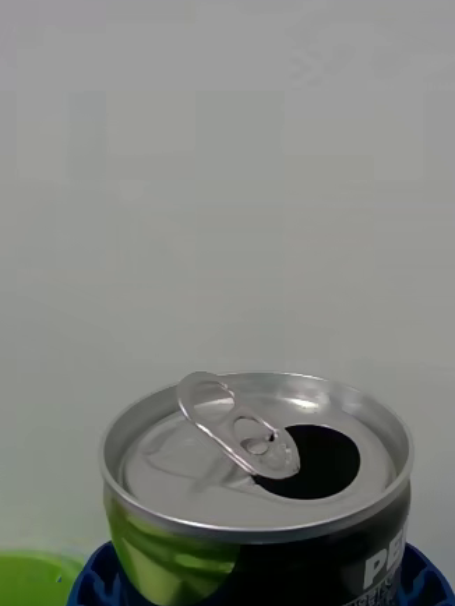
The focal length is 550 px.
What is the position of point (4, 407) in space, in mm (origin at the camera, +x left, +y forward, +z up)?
(122, 303, -58)

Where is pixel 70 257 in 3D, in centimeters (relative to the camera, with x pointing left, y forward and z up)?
(7.2, 25.8, 2.0)

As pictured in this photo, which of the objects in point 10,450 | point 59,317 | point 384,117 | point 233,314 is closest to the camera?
point 384,117

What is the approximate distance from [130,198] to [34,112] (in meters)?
0.057

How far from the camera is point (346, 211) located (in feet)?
0.688

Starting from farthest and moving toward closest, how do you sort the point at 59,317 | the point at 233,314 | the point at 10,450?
the point at 10,450 → the point at 59,317 → the point at 233,314

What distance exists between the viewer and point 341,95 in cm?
20.4

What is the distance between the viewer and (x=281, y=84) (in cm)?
21.0

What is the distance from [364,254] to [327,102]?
5.7 centimetres

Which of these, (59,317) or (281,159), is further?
(59,317)

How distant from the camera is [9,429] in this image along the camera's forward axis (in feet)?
1.005

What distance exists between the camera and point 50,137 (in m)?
0.248

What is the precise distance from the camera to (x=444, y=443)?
8.40 inches

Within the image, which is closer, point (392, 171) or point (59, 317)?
point (392, 171)

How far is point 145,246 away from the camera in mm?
242

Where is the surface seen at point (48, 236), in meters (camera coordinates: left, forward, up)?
(0.082, 0.260, 0.030)

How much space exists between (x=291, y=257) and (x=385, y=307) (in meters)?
0.042

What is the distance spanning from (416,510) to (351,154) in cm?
15.0

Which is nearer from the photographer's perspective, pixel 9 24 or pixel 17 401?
pixel 9 24

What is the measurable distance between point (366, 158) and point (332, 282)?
4.7cm

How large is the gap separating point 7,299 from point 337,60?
18.7cm

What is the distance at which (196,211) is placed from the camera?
231 mm

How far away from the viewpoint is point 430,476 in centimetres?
21.9
